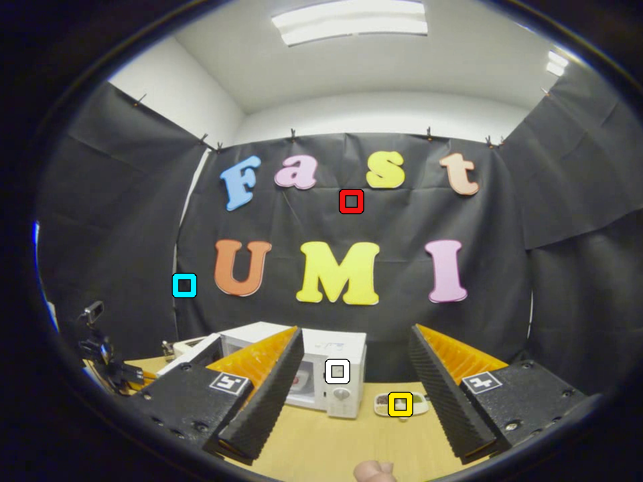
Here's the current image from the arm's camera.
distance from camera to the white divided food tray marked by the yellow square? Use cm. 44.7cm
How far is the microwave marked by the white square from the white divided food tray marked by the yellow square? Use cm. 31.2cm
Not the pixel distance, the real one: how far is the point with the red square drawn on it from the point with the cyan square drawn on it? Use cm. 96.6cm
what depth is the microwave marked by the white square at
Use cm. 40.7cm
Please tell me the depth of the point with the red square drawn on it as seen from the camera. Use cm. 99.7cm
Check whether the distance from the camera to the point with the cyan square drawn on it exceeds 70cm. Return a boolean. true
